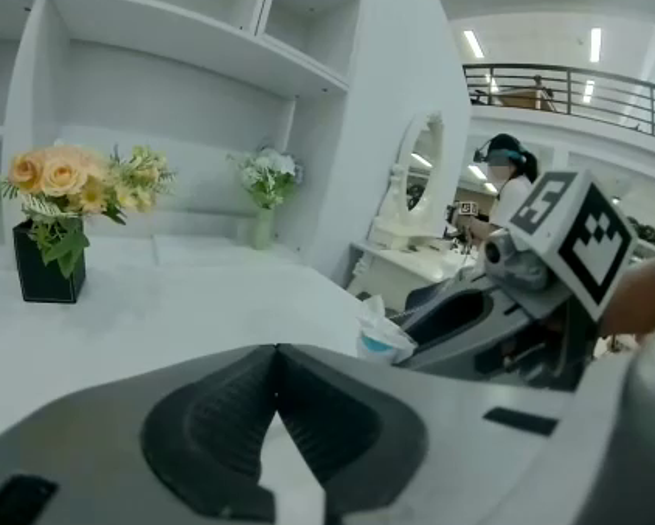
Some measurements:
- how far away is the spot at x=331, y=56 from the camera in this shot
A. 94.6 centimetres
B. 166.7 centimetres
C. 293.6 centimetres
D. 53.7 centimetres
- D
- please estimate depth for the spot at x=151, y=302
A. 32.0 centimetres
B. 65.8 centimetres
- A
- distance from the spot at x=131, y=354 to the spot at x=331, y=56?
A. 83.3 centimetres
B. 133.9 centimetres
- A
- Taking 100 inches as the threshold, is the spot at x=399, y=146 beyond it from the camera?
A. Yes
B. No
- B
